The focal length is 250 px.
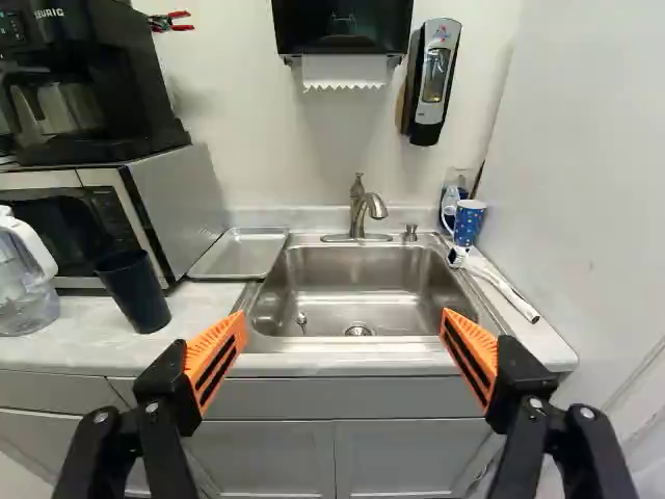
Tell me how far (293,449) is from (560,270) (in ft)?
2.281

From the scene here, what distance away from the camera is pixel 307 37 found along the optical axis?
0.477 metres

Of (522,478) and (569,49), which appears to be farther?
(569,49)

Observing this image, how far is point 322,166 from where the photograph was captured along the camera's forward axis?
2.679 ft

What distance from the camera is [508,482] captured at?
0.249ft

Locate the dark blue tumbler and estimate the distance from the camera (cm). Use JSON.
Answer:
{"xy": [135, 292], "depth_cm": 44.3}

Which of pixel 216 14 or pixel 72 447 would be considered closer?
pixel 72 447

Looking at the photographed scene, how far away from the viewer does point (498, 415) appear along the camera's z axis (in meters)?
0.114

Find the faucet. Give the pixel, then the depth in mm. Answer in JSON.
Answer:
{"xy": [360, 214], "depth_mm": 750}

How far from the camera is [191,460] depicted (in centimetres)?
58.9

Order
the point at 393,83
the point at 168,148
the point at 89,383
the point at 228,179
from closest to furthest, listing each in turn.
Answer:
the point at 89,383
the point at 168,148
the point at 393,83
the point at 228,179

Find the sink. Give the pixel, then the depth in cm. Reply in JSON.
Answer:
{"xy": [360, 343], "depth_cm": 47.4}

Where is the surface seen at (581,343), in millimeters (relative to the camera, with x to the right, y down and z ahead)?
(430, 150, 427)

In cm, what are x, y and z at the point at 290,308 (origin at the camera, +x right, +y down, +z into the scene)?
(-17.1, 16.0, 80.8)

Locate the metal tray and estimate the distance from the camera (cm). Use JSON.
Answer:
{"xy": [241, 254], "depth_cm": 74.5}

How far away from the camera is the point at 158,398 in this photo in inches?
4.00

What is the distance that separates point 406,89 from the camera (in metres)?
0.673

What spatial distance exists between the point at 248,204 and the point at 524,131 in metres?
0.839

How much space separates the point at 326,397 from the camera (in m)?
0.477

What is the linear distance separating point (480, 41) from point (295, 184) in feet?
2.155

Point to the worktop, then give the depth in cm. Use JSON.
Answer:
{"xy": [78, 338], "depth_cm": 48.2}

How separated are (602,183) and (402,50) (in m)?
0.455

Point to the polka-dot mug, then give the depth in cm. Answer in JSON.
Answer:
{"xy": [469, 225], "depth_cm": 73.4}
